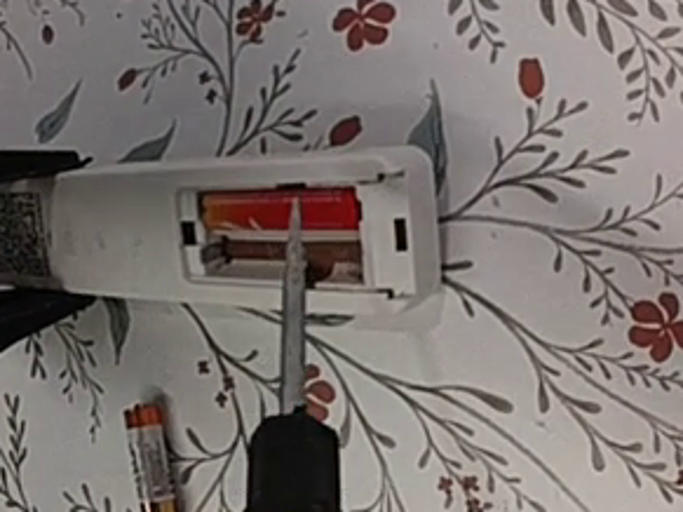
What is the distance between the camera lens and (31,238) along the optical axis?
0.742ft

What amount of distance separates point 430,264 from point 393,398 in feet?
0.114

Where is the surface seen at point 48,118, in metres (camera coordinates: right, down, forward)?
(-0.100, -0.047, 0.259)

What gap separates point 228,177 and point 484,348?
70mm

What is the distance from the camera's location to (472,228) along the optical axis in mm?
181

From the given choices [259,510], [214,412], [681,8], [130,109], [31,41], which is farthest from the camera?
[31,41]

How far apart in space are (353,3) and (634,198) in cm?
8.8

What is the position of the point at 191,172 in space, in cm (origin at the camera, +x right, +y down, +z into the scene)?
(-3.6, -2.0, 19.1)

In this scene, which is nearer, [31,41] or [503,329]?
[503,329]

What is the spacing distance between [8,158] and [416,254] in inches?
4.36

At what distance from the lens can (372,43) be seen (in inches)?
7.76

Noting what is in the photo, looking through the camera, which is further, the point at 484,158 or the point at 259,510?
the point at 484,158

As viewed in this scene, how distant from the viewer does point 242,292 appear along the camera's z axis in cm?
18.9

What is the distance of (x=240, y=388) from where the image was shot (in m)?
0.209

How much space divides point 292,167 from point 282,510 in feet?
0.307

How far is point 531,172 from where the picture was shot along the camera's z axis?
174 millimetres

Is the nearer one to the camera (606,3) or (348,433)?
(606,3)

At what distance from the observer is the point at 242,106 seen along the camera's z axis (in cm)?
21.6

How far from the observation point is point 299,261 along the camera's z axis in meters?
0.153

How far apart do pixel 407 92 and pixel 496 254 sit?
0.150 feet

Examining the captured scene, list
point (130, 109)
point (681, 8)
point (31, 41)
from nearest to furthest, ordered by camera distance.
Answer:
point (681, 8)
point (130, 109)
point (31, 41)

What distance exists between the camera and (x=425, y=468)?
182 mm

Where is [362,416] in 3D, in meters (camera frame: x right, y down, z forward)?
(0.005, 0.039, 0.191)
